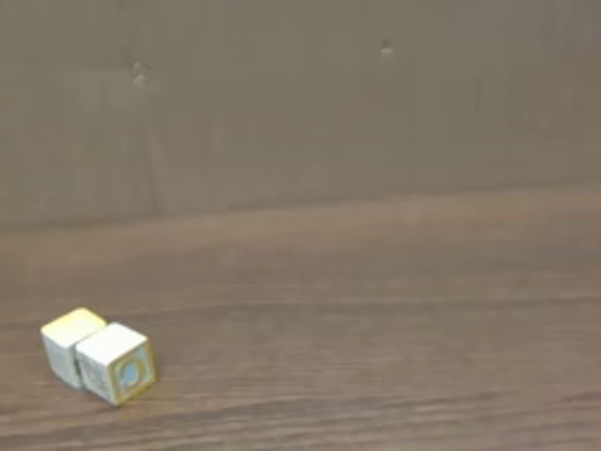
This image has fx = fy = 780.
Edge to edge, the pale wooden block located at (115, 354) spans 4cm.
